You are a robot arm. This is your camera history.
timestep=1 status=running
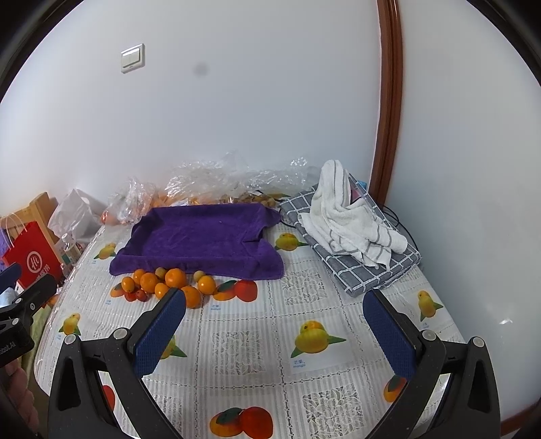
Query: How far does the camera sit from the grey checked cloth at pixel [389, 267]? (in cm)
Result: 36.6cm from the camera.
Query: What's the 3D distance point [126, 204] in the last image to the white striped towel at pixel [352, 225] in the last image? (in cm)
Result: About 62.1cm, straight-line.
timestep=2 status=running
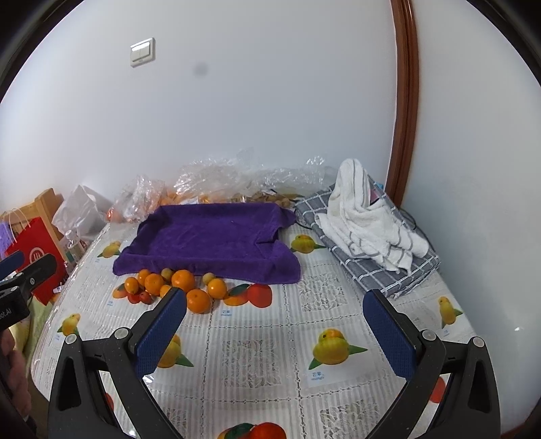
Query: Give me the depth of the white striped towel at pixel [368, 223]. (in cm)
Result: Estimated at 36.9cm.
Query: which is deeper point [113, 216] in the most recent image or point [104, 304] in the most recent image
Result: Point [113, 216] in the most recent image, by depth.
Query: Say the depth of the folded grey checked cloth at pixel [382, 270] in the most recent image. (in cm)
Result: 34.2cm from the camera.
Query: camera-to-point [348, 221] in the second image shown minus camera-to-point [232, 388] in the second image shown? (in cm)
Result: Approximately 19.7cm.
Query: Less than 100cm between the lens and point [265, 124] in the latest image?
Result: Yep
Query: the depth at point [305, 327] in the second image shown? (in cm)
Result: Roughly 28.7cm from the viewpoint.
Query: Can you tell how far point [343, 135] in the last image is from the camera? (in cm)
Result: 55.6cm.
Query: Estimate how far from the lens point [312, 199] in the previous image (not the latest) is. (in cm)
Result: Roughly 53.9cm from the viewpoint.
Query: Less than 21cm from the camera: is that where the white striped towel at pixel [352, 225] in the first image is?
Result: Nope
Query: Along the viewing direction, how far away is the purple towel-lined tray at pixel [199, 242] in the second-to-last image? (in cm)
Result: 46.7cm or so.
